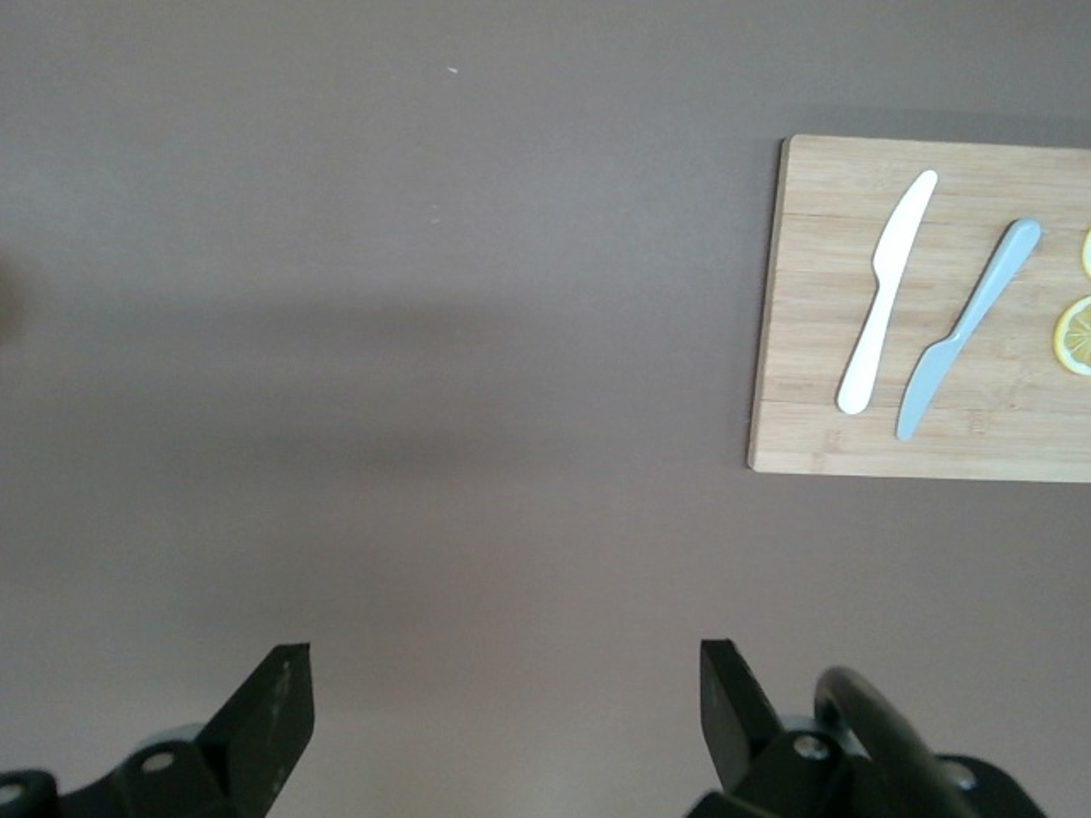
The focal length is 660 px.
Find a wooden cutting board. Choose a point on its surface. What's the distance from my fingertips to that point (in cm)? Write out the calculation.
Where the fingertips would meet: pixel (506, 651), depth ≈ 16.4 cm
Wooden cutting board: pixel (1010, 413), depth ≈ 49.1 cm
Ahead = object depth - fingertip depth = 49.1 - 16.4 = 32.7 cm
Right of the fingertips ≈ 35.7 cm
Down from the fingertips ≈ -5.9 cm
Distance = √(ahead² + right² + down²) = √(32.7² + 35.7² + (-5.9)²) = 48.8 cm
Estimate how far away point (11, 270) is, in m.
0.46
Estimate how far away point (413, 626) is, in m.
0.52
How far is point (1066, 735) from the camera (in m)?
0.56
